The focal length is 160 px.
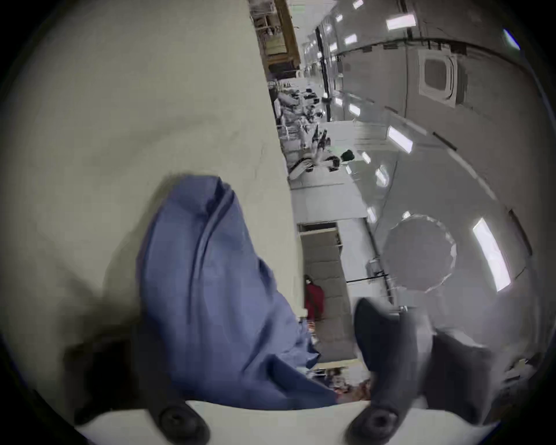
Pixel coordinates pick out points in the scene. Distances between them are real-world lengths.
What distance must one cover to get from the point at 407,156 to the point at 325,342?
6949 millimetres

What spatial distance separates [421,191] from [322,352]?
621.5 cm

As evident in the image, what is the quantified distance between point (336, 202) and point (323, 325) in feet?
8.825

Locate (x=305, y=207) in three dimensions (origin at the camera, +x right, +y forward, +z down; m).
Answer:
(0.556, 3.333, -0.331)

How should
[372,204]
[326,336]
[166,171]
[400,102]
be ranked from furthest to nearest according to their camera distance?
1. [372,204]
2. [400,102]
3. [326,336]
4. [166,171]

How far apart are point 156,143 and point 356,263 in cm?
766.5

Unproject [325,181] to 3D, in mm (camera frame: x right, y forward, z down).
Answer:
(1105, 3686, -977)

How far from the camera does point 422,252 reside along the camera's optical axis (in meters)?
1.210

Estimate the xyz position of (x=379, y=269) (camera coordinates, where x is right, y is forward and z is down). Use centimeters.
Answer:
(432.9, 599.5, 198.2)

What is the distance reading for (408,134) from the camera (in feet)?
13.811

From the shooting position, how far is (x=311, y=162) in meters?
2.556

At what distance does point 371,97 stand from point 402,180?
406.3 centimetres

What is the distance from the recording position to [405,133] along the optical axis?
14.235 feet

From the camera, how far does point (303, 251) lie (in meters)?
1.426

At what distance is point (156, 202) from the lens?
7.1cm

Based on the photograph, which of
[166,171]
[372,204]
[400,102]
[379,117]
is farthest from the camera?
[372,204]

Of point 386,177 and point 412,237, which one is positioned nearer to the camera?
point 412,237

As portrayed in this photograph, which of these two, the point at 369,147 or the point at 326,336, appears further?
the point at 369,147

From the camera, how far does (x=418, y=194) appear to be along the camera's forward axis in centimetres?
453.6

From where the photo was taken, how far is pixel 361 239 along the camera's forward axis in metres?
7.238

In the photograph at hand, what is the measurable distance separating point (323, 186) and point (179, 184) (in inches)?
148.12

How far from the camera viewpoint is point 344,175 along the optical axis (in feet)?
12.201

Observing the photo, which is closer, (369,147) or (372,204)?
(369,147)
